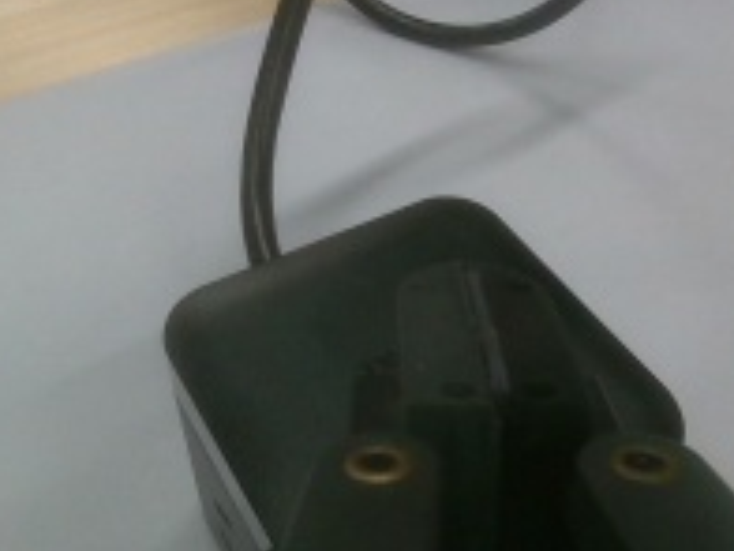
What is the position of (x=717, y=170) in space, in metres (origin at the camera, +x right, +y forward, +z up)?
(0.104, 0.239, 0.031)

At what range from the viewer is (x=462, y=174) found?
230mm

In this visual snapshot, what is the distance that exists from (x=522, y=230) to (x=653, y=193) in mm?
44

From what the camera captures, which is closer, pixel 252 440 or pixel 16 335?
pixel 252 440

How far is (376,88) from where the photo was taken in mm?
256

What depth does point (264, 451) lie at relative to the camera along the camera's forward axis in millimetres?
92

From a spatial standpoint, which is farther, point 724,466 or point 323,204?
point 323,204

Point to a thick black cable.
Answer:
(264, 118)

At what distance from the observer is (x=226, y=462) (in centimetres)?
10.9

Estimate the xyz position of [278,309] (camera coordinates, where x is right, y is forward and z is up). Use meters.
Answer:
(-0.013, 0.122, -0.005)

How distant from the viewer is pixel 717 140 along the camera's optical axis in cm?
24.9

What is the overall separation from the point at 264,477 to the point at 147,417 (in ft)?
0.31

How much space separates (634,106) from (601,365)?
0.601ft

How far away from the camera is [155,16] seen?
1.033ft

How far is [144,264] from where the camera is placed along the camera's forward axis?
0.664ft

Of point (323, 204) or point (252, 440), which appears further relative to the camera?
point (323, 204)

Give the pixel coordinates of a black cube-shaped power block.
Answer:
(286, 327)

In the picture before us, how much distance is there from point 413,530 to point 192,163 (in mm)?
179

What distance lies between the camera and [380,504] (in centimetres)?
6.6
